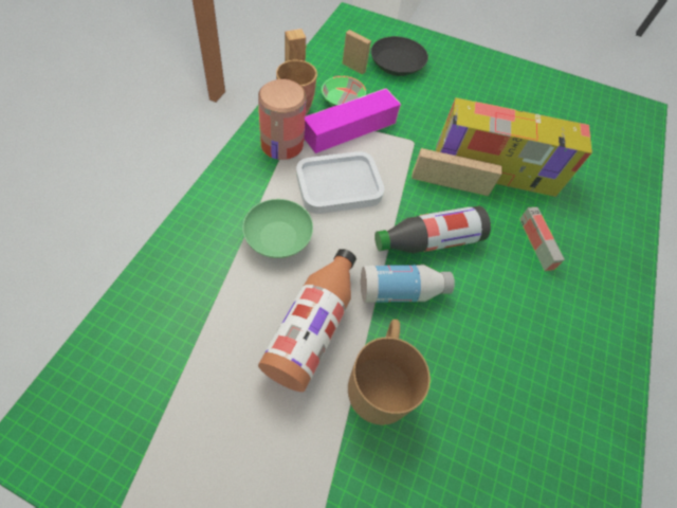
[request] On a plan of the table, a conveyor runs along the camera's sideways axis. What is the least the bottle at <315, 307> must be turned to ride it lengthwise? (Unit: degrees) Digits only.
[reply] 65
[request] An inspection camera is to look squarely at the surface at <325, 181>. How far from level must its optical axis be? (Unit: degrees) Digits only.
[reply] 90
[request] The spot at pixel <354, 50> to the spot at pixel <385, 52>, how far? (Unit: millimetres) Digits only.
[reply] 95
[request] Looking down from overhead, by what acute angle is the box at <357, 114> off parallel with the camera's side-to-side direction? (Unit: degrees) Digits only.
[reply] 31
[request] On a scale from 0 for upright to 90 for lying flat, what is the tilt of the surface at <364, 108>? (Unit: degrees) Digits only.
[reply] 90
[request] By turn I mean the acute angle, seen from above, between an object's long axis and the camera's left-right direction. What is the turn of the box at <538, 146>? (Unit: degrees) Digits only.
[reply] 12
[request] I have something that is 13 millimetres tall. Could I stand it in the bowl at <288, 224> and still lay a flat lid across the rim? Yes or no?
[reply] Yes
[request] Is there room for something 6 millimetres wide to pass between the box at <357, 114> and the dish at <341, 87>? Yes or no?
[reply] Yes
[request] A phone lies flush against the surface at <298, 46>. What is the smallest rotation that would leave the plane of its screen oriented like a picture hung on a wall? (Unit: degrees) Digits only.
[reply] 0
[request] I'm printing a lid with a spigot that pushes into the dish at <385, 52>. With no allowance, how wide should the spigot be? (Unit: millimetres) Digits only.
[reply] 111
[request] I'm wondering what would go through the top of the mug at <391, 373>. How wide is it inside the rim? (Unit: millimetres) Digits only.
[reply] 83
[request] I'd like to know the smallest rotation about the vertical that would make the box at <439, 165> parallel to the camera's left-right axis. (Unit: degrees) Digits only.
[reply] 13
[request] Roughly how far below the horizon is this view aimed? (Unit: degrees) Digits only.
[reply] 58
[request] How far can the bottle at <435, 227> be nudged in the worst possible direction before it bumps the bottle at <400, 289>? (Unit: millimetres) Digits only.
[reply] 27
